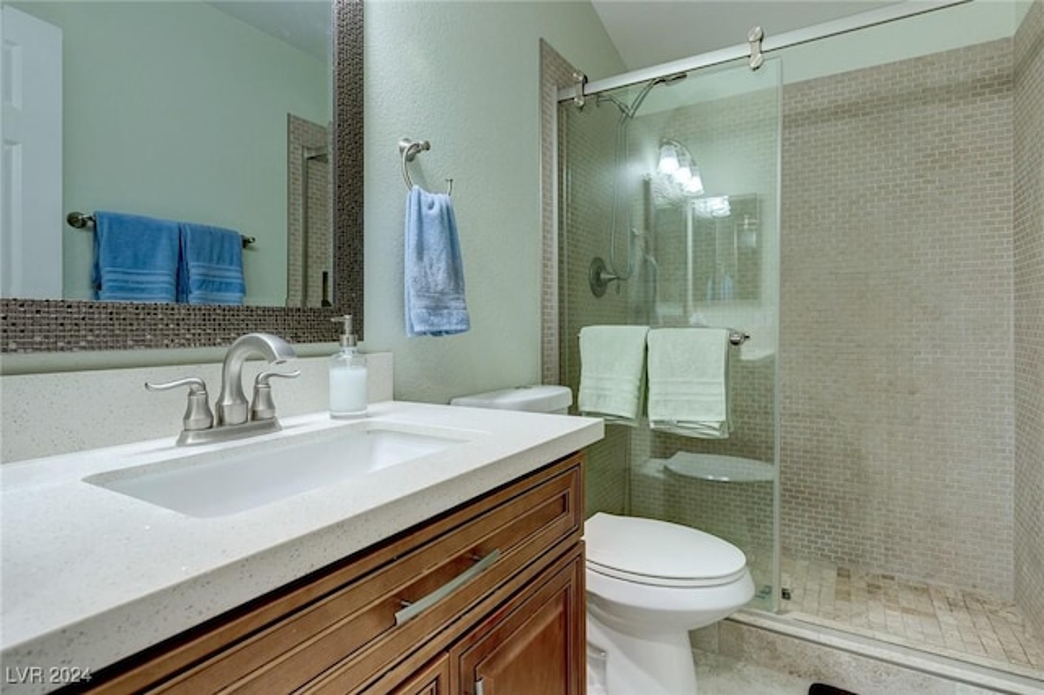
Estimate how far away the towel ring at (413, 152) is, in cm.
136.7
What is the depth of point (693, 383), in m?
1.82
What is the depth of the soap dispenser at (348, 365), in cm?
107.3
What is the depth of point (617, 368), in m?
1.96
